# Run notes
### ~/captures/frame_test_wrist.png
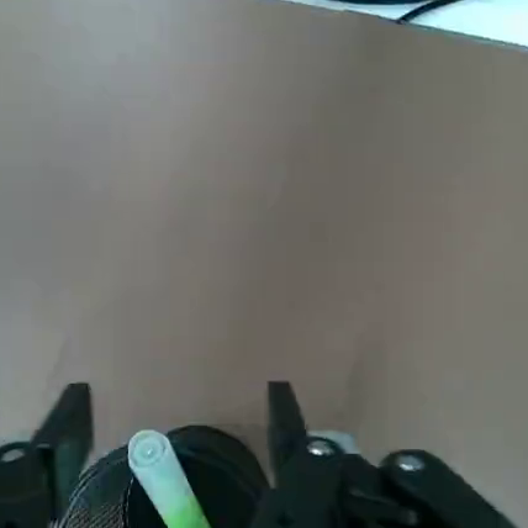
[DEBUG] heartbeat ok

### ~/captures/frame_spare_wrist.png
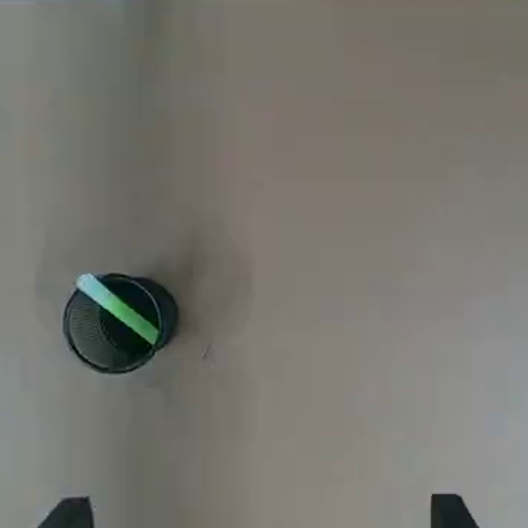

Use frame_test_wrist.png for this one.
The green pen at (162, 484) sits 3.8 cm from the gripper's fingertips.
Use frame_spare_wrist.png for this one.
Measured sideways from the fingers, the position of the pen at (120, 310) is 15.8 cm to the left.
